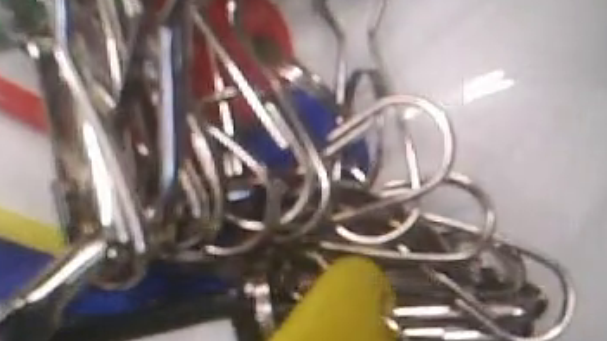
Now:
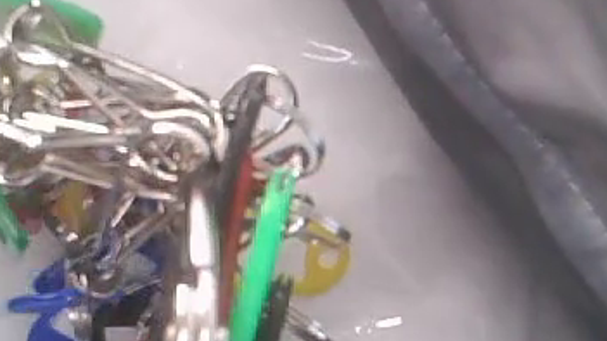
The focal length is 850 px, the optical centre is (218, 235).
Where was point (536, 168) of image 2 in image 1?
out of view
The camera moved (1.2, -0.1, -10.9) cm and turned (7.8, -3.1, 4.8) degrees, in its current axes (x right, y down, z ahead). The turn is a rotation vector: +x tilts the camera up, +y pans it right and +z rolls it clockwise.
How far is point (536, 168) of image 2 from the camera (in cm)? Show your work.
Same point in image 1: out of view, so can't triangulate
Estimated depth ≈ 16.8 cm
